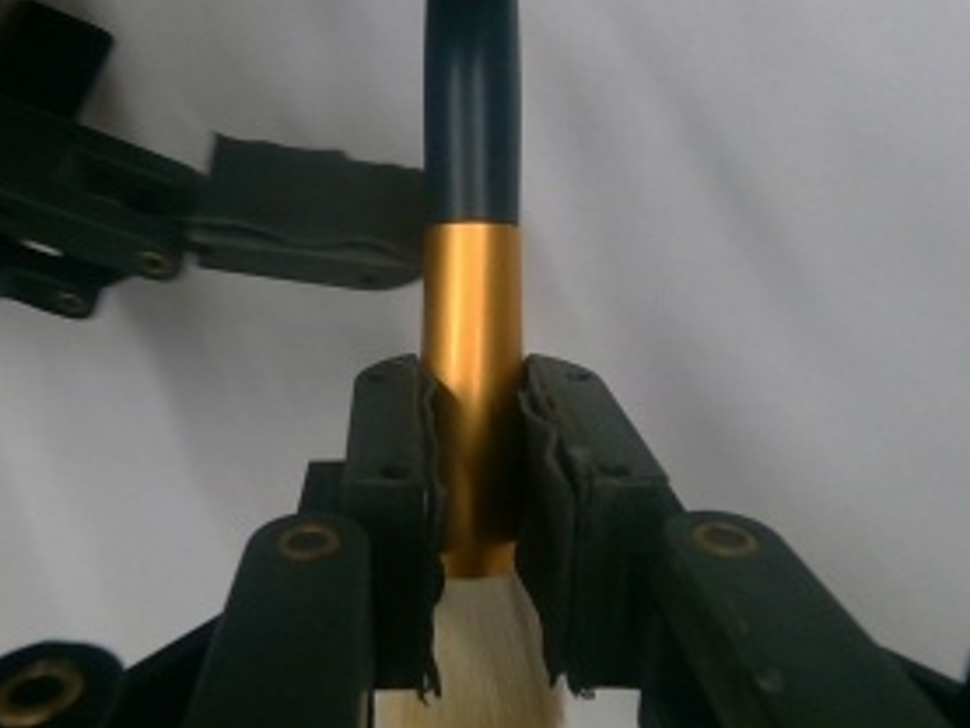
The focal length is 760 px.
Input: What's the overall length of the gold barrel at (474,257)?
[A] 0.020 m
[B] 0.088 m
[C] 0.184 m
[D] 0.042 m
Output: D
